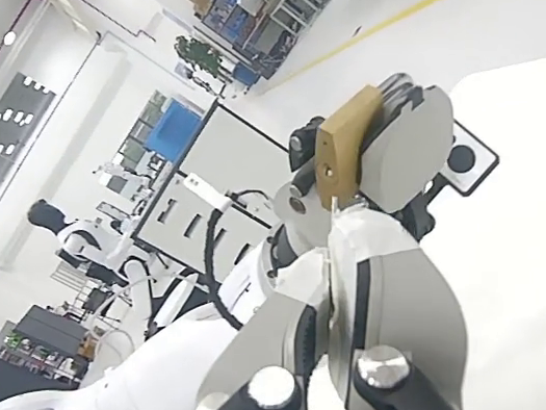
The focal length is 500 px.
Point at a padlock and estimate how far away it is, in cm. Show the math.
Position in the image: (344, 144)
Endpoints: (323, 208), (358, 91)
Size in pixels = sqrt((358 - 323)**2 + (208 - 91)**2) = 122 px
Actual size ~ 5.1 cm
Depth = focal length * actual size / size in pixels = 500 * 5.1 / 122 = 20.9 cm
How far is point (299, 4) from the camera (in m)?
5.716
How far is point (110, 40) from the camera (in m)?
6.121
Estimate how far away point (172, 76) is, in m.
6.204
